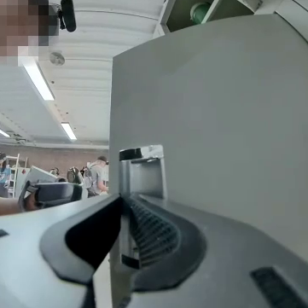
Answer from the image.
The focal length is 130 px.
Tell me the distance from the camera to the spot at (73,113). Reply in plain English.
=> The z-distance from the camera to the spot at (73,113) is 2.76 m.
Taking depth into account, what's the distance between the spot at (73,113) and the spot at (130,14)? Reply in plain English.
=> The spot at (73,113) and the spot at (130,14) are 2.63 m apart.
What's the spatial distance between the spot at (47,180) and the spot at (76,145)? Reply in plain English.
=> Between the spot at (47,180) and the spot at (76,145), the distance is 4.75 m.
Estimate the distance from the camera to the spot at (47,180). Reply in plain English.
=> The camera sees the spot at (47,180) at a depth of 0.21 m.
